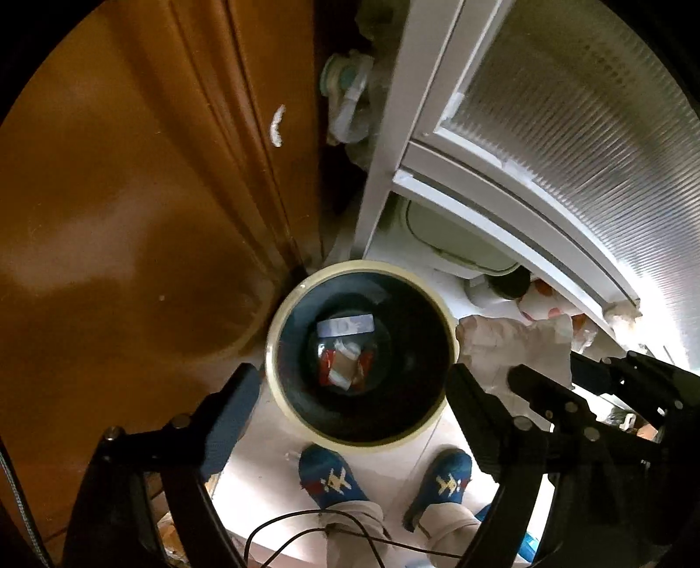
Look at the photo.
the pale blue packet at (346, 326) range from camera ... 18.3 inches
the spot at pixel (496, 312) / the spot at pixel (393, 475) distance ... 16.7 inches
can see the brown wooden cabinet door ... yes
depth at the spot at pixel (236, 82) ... 3.0 inches
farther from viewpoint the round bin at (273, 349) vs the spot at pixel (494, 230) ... the round bin at (273, 349)
